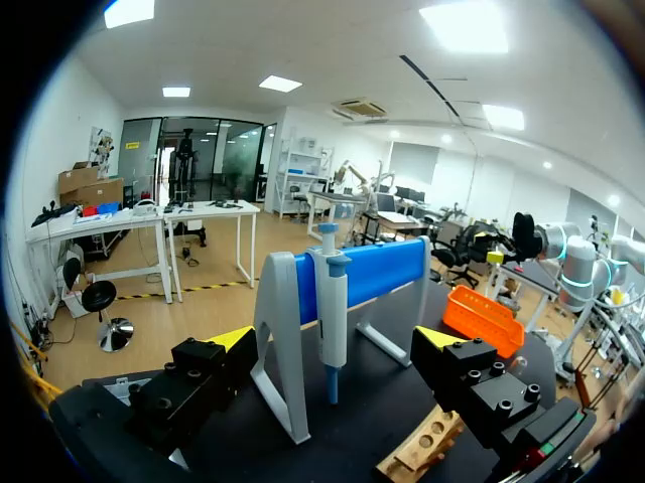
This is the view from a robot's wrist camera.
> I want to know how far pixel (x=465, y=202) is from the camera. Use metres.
4.428 metres
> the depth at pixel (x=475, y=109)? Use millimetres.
2055 millimetres
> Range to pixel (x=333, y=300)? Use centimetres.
18.5 centimetres
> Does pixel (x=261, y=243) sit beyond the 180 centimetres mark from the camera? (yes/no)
yes
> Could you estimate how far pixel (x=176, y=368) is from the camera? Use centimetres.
6.0 centimetres
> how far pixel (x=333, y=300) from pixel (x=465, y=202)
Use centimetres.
547.1 centimetres
